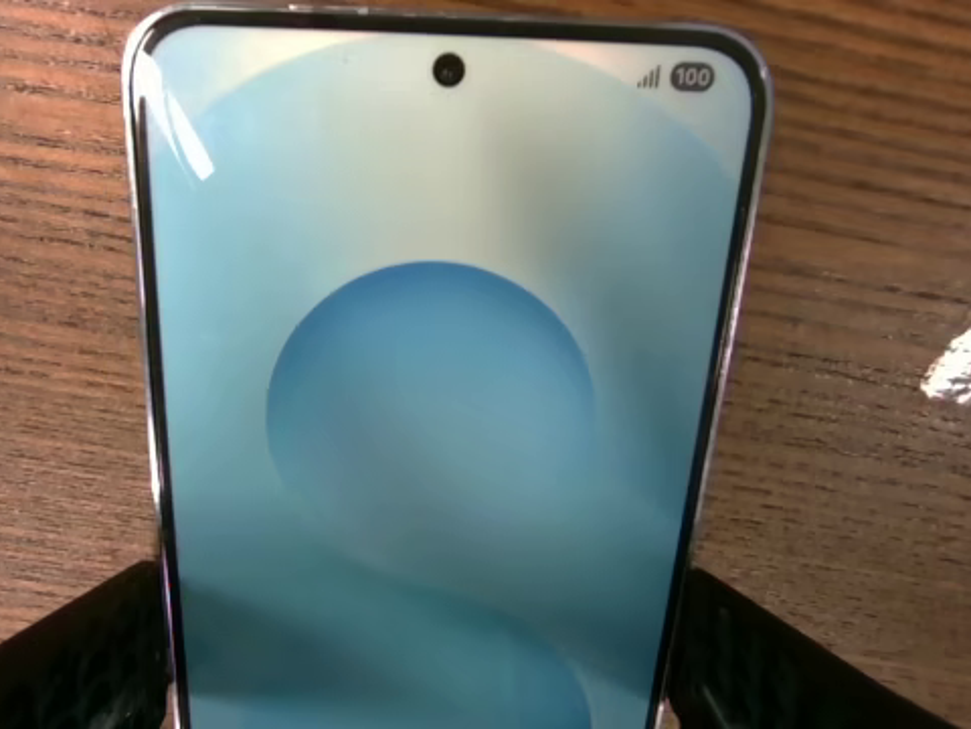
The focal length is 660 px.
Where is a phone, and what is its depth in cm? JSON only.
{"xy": [448, 191], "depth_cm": 7.3}
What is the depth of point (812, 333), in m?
0.087
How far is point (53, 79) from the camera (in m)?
0.078
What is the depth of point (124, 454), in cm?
9.1
